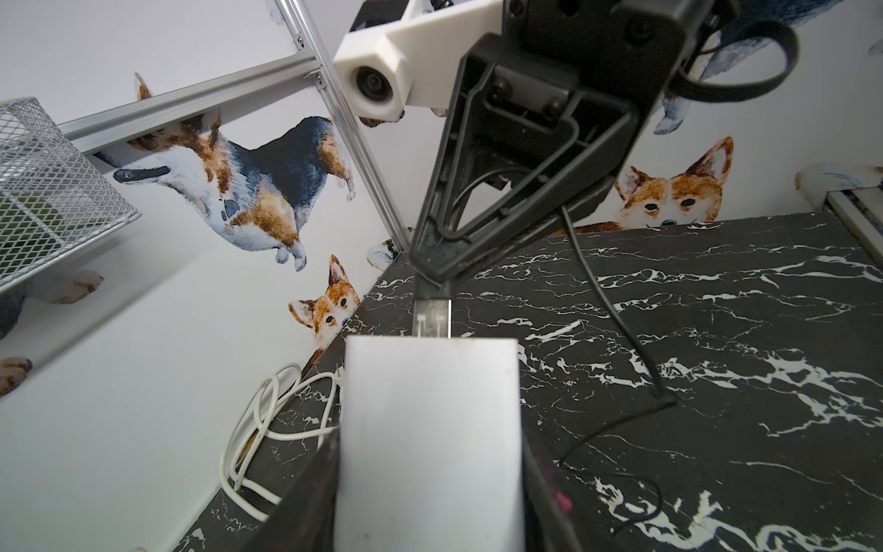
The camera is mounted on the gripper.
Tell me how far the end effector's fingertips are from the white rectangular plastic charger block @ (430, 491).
0.027 m
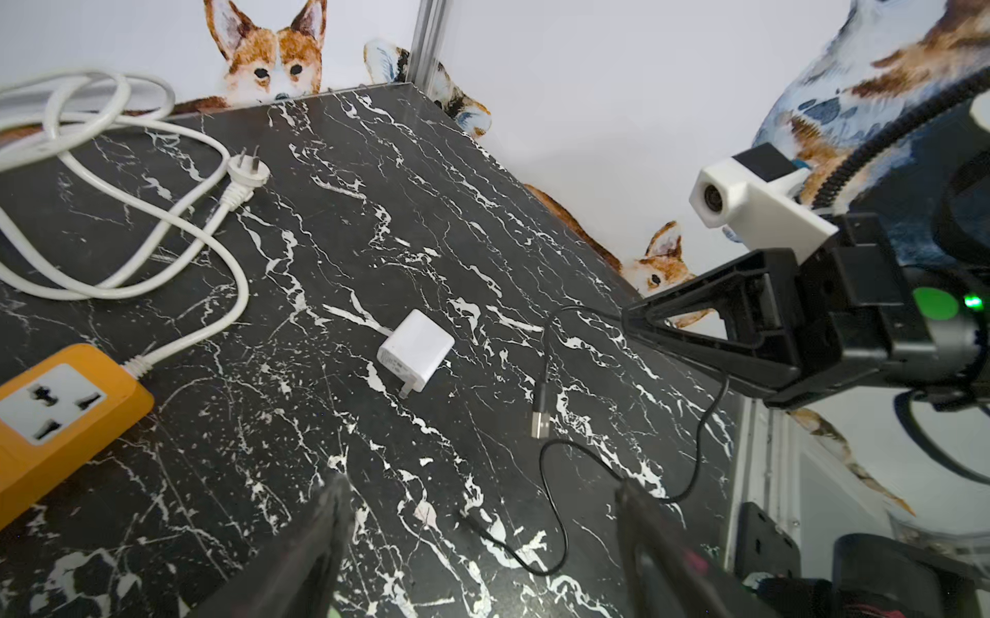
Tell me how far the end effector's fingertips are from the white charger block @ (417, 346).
0.219 m
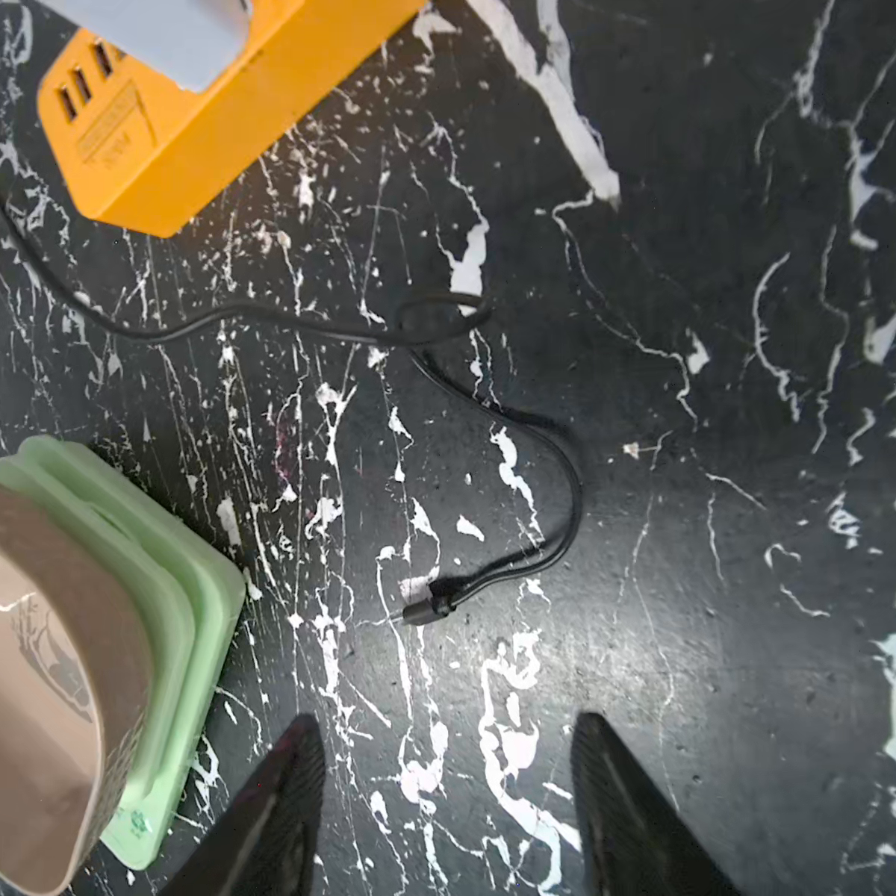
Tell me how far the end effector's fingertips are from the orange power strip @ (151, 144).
0.187 m
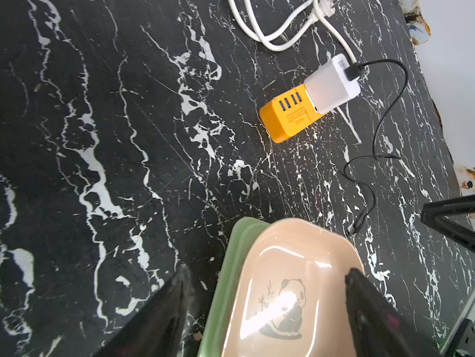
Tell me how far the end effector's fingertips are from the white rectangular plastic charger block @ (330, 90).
0.223 m
